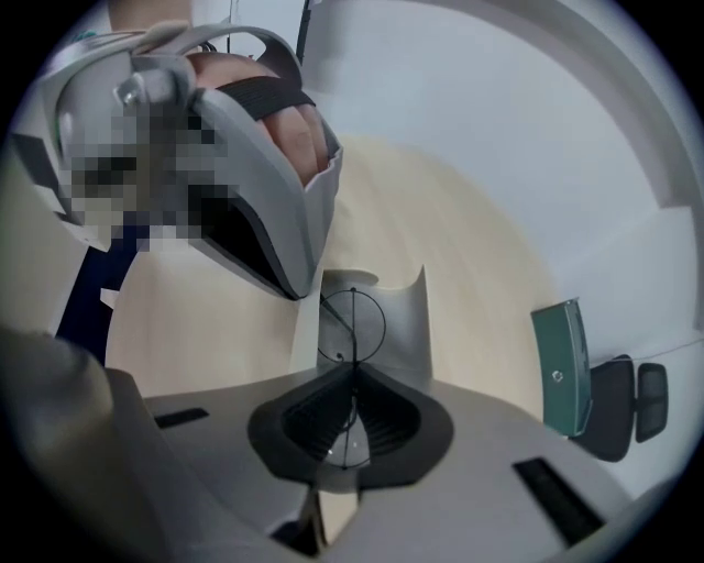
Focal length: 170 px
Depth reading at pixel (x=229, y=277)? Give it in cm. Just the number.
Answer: 12.7
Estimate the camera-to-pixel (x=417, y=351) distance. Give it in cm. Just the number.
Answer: 14.5
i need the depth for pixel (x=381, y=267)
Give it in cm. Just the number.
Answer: 16.9
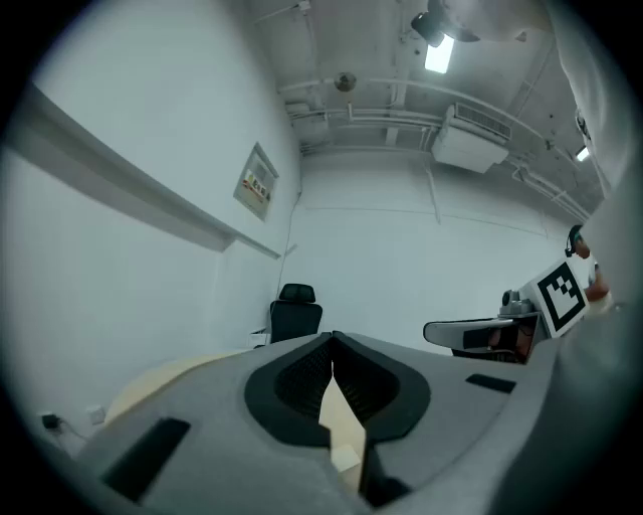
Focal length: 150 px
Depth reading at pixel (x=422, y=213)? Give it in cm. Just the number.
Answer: 156.9
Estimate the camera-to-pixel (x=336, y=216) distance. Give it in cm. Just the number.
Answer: 173.9
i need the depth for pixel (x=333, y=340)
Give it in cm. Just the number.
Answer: 10.0
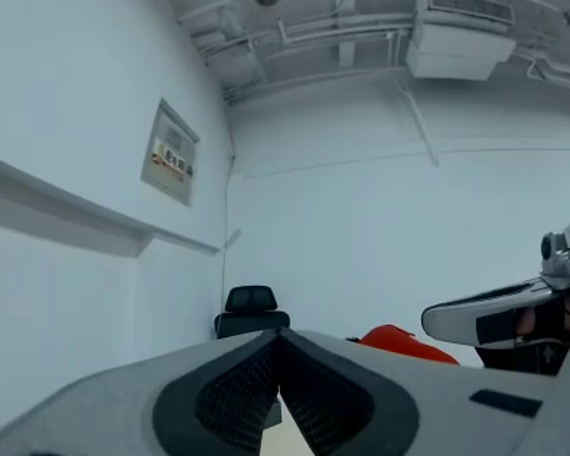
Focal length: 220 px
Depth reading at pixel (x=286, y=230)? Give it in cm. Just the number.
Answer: 165.2
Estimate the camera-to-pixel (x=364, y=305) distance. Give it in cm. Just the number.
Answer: 139.5
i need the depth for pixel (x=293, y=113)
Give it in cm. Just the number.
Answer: 196.4
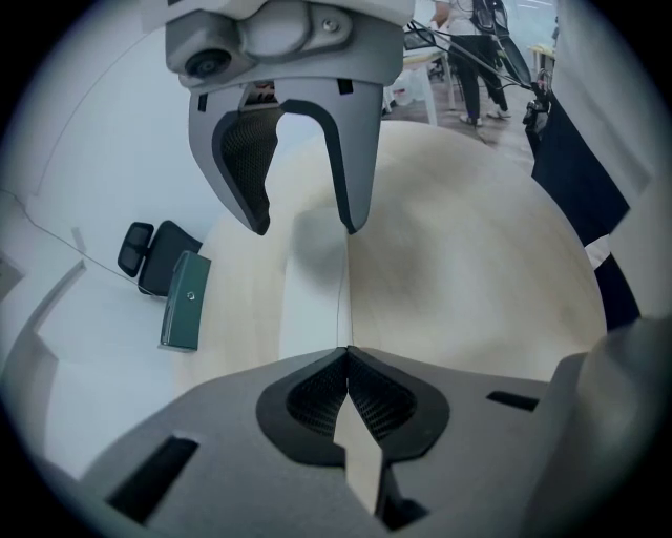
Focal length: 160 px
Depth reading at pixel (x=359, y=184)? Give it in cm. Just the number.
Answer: 9.0
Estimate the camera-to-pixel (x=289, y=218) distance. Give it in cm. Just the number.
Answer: 24.0
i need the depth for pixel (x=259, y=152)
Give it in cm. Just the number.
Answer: 10.1
